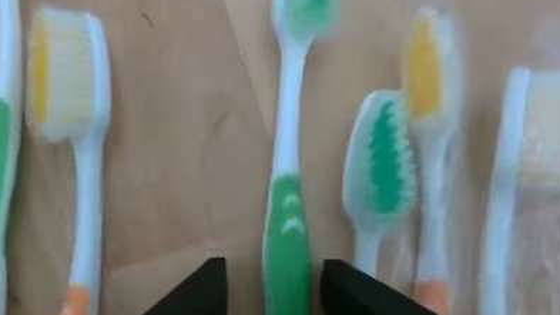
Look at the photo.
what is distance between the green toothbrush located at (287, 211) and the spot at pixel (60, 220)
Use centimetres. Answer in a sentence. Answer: Going straight from the green toothbrush located at (287, 211) to the spot at pixel (60, 220) covers 5.5cm.
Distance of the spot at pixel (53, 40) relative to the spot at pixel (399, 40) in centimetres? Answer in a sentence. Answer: A straight line from the spot at pixel (399, 40) to the spot at pixel (53, 40) would be 8.3cm long.
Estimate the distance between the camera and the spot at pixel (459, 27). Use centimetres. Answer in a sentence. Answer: Along the camera's viewing axis, the spot at pixel (459, 27) is 12.2cm out.
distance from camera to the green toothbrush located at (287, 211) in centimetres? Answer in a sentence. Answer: The green toothbrush located at (287, 211) is at a depth of 10.8cm.
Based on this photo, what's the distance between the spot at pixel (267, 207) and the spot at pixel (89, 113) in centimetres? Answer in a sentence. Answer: A string stretched from the spot at pixel (267, 207) to the spot at pixel (89, 113) would measure 4.7cm.
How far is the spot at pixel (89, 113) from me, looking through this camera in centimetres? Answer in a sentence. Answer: Relative to the camera, the spot at pixel (89, 113) sits at a depth of 10.3cm.
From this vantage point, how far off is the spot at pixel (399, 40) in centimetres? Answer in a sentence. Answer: From the lens, the spot at pixel (399, 40) is about 12.0cm away.
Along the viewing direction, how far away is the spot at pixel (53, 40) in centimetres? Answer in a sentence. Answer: The estimated depth of the spot at pixel (53, 40) from the camera is 10.4cm.
